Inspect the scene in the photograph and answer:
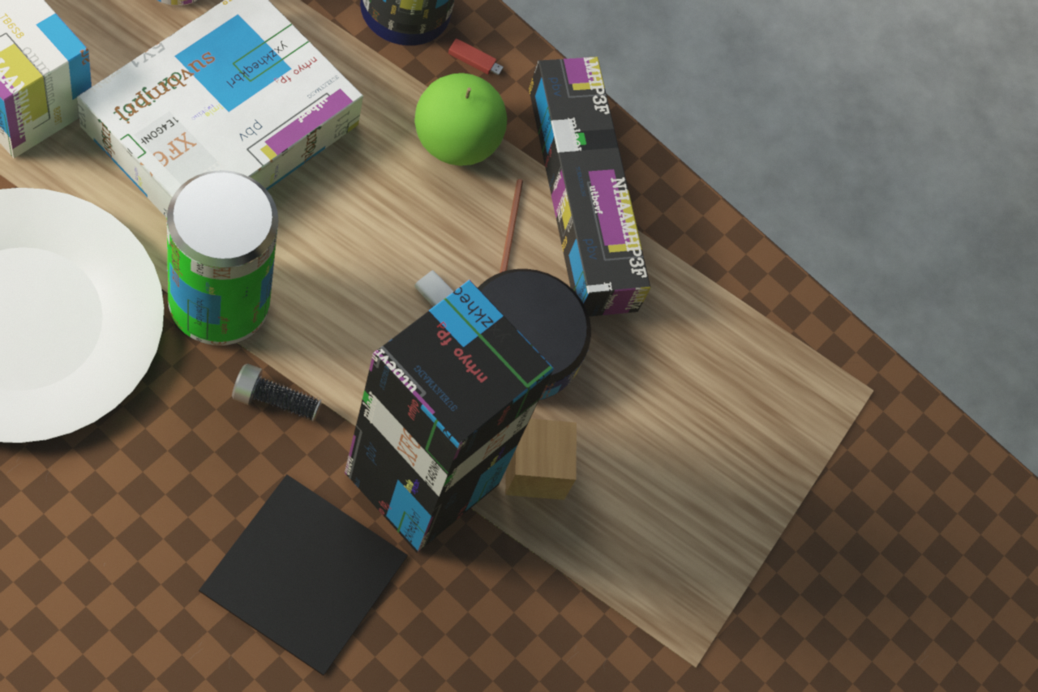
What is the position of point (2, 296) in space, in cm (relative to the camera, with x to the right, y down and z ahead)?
(-33.2, -3.2, 114.3)

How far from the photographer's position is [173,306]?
1.139m

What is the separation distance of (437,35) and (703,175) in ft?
2.874

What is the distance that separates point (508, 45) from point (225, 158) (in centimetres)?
24.2

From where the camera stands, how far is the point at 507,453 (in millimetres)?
1082

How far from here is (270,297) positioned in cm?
115.4

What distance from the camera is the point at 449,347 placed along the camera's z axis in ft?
3.197

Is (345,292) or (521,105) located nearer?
(345,292)

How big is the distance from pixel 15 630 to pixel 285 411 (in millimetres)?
216

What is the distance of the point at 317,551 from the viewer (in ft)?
3.647

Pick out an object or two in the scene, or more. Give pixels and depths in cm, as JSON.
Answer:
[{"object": "cube", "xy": [543, 461], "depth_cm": 112.2}, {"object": "plug", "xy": [474, 57], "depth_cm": 127.8}]

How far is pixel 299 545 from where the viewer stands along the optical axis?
111.1 centimetres

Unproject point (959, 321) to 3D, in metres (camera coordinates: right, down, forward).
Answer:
(0.519, -0.029, 2.092)

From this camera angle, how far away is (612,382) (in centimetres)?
119.7

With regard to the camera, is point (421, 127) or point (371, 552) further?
point (421, 127)

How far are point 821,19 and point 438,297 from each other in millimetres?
1197

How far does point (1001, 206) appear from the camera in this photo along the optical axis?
217.0 cm
